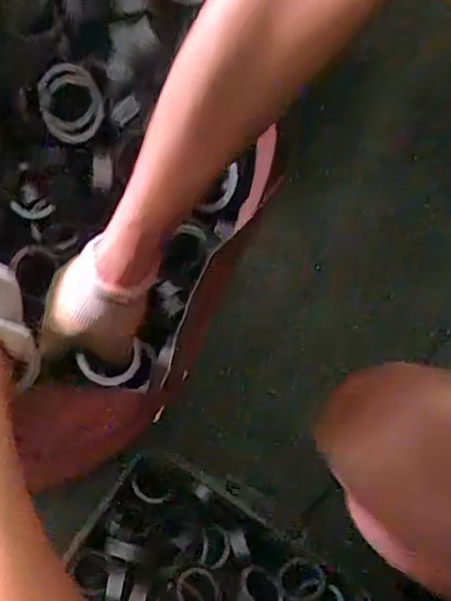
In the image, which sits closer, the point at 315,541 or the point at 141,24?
the point at 141,24

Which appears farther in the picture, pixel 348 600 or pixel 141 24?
pixel 348 600

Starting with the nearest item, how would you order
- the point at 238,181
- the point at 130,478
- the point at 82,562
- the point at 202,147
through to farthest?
the point at 202,147
the point at 238,181
the point at 82,562
the point at 130,478

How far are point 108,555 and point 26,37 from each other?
49.6 centimetres

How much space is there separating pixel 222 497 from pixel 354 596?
0.562ft

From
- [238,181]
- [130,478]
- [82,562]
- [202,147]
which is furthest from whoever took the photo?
[130,478]

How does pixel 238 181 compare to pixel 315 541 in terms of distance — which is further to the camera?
pixel 315 541

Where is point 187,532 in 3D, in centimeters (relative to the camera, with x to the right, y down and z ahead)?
(-4.4, 26.1, 57.9)

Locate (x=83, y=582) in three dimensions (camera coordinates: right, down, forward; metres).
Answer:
(-0.148, 0.296, 0.517)

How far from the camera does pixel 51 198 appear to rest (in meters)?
0.520

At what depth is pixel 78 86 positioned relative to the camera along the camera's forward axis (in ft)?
1.598

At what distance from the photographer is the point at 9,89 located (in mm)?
479

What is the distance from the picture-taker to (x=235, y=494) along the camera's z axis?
0.606 m

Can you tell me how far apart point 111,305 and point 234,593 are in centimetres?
37.6

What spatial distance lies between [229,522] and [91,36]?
49.7cm

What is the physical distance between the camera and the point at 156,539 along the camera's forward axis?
56.6cm

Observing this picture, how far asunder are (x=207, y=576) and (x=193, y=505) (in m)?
0.077

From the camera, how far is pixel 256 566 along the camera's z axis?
0.580 meters

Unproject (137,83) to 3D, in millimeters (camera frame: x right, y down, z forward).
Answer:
(-84, -189, 515)

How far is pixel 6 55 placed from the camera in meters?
0.468

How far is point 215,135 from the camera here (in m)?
0.347

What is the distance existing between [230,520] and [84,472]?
0.174 metres

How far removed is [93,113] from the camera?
19.30 inches
